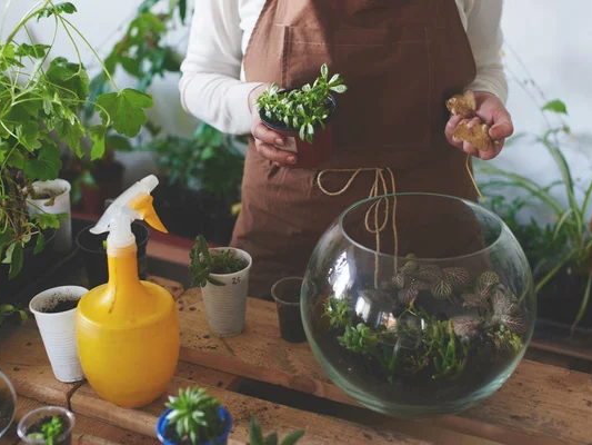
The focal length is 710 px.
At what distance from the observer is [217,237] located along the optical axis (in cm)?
272

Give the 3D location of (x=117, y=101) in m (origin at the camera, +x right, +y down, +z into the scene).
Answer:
(-0.29, -0.19, 1.14)

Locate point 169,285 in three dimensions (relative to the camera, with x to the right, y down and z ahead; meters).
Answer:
(-0.24, 0.12, 1.37)

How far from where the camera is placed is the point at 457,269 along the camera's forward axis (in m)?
0.92

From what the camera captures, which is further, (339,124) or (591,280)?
(591,280)

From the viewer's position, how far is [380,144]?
1386 mm

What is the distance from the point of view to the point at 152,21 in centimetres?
257

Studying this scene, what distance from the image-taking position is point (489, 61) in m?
1.50

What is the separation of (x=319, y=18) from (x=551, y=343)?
144 centimetres

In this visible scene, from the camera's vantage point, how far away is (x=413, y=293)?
3.08 feet

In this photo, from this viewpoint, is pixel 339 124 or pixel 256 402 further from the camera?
pixel 339 124

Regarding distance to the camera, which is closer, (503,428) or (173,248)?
(503,428)

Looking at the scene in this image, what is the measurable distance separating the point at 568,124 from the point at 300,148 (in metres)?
1.45

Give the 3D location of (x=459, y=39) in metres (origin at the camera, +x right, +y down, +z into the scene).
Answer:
(0.32, -0.36, 1.40)

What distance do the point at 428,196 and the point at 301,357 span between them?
0.33 metres

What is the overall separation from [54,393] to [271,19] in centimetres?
79

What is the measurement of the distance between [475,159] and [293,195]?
4.10 feet

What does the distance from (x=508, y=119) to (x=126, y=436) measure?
841 mm

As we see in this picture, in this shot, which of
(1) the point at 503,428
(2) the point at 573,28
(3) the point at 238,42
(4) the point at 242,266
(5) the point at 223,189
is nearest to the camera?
(1) the point at 503,428

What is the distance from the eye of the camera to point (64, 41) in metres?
2.87

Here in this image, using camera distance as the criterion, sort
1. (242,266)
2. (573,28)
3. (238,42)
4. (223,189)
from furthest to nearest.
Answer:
(223,189) → (573,28) → (238,42) → (242,266)

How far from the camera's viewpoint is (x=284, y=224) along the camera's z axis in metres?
1.50

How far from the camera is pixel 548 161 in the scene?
2.43 meters
